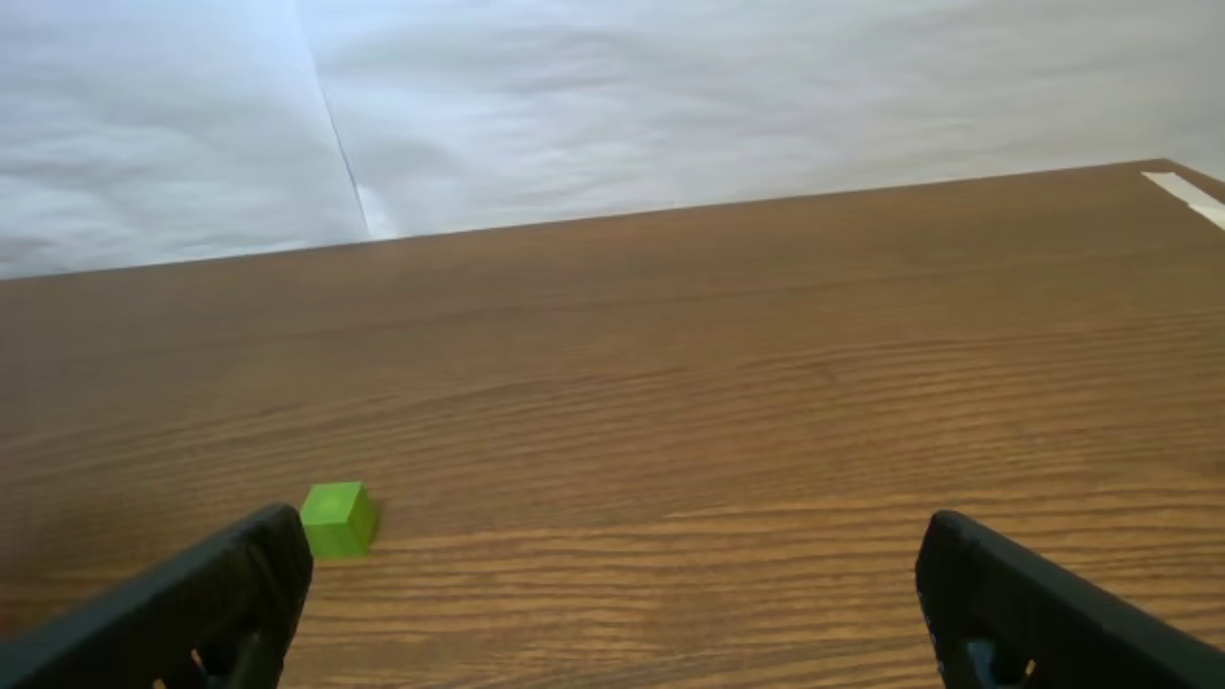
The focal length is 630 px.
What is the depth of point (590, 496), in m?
0.33
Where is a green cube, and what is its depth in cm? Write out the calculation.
Position in the image: (337, 510)
Edge pixels: (338, 483), (338, 557)
Apparent size = 557 - 483 = 74 px
Real size ≈ 3.6 cm
Depth = focal length × real size / apparent size = 630 × 3.6 / 74 = 30.6 cm
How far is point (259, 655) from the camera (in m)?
0.09
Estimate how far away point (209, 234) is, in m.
0.62
